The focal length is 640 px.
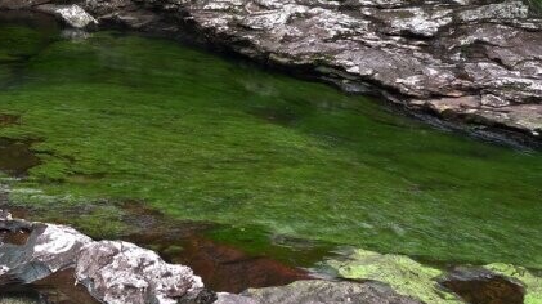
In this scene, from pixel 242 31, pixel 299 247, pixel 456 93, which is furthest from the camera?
pixel 242 31

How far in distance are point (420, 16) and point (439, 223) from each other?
704 cm

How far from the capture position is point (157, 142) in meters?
8.75

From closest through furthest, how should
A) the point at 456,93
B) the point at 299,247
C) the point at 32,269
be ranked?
the point at 32,269, the point at 299,247, the point at 456,93

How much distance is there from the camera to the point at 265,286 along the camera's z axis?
5.51 meters

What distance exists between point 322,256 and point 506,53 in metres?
7.33

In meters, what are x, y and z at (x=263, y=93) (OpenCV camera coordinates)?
(-0.16, -1.10, 11.90)

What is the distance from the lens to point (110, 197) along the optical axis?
694cm

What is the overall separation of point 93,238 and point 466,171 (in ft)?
17.0

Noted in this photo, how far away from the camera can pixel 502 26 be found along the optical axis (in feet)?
41.4

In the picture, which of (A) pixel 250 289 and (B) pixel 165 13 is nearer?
(A) pixel 250 289

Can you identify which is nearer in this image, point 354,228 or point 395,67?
point 354,228

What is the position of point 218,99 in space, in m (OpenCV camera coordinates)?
(-0.94, -0.92, 11.13)

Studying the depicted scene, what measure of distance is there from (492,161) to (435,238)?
3.05 meters

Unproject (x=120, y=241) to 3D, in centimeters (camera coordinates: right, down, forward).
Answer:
(-130, 77, 544)

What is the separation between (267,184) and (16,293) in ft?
11.5

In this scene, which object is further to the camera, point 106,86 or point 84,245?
point 106,86

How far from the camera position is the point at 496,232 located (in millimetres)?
7125

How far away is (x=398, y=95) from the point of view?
11.6 m

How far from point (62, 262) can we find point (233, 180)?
2867mm

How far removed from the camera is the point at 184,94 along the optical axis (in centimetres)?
1119

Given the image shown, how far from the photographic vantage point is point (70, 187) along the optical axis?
7094 millimetres

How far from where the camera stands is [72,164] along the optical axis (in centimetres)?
777
